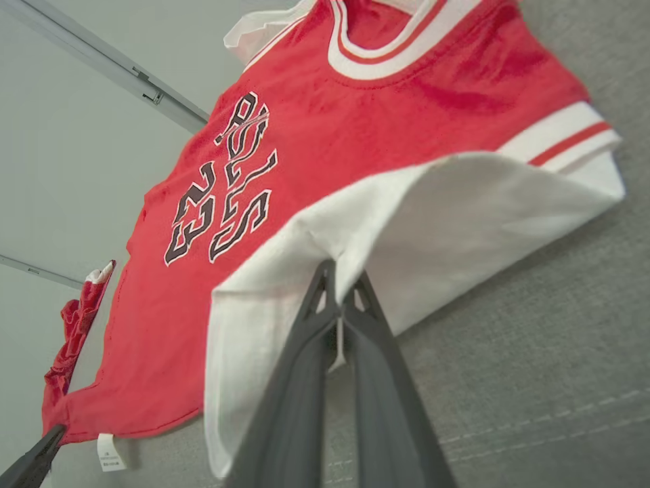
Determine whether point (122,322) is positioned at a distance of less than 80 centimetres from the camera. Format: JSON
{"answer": true}
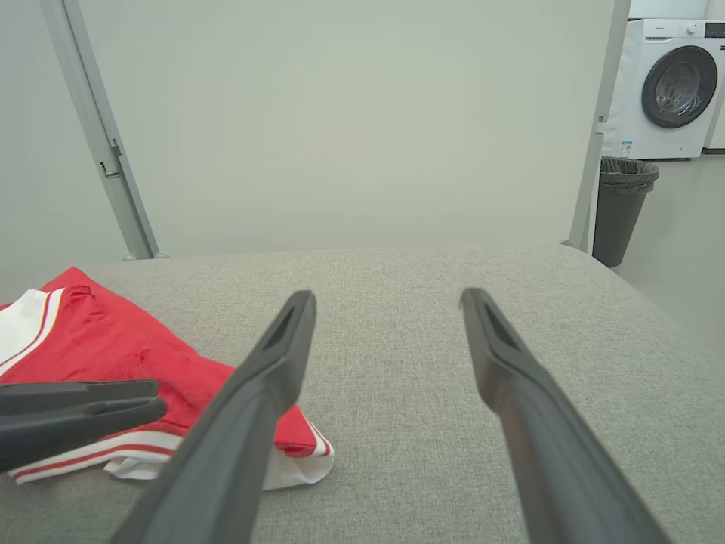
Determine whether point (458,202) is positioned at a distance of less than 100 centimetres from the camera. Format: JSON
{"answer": true}
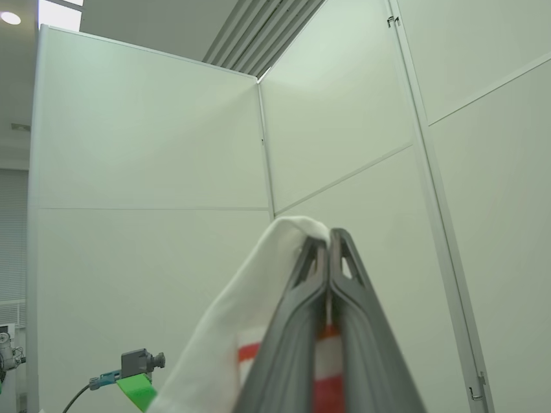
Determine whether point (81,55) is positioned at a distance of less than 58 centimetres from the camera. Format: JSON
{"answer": false}
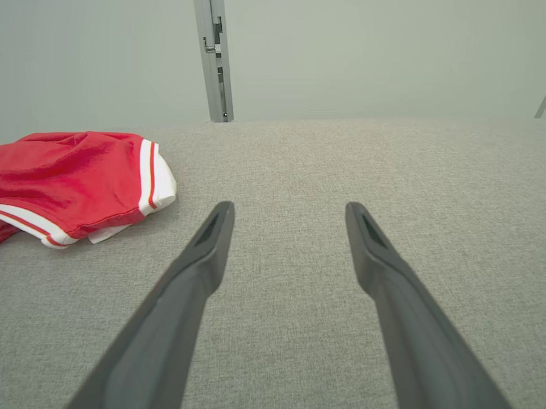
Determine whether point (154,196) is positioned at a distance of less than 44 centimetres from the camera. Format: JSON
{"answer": true}
